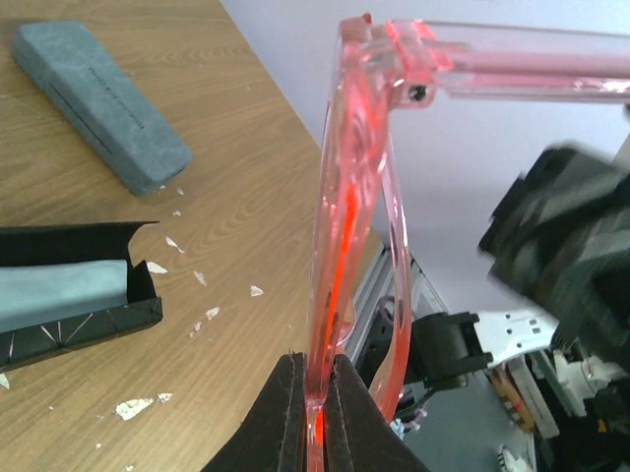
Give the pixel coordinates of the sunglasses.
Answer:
(345, 197)

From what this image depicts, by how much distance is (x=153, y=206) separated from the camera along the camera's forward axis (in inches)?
14.71

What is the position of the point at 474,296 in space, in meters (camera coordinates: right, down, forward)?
(0.329, 0.115, 0.784)

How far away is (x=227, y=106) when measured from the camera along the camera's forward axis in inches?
20.93

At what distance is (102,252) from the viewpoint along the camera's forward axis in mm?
294

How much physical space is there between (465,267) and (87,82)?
68.5 cm

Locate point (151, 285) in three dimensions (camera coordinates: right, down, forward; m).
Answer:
(-0.128, 0.036, 0.304)

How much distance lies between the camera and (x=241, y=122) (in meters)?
0.54

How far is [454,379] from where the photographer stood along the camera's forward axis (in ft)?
1.45

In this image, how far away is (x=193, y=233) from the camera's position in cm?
39.8

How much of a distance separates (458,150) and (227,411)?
547 millimetres

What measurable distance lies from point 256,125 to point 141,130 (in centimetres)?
23.3

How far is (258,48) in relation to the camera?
712 millimetres

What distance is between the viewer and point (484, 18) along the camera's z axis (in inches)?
22.18

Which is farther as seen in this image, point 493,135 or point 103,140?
point 493,135

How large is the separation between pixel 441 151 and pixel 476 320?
332 millimetres

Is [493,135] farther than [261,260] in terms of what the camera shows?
Yes

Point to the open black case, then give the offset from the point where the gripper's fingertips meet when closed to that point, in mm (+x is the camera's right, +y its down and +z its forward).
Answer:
[69,295], offset (-178, 6, 182)

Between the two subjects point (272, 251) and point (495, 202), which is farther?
point (495, 202)
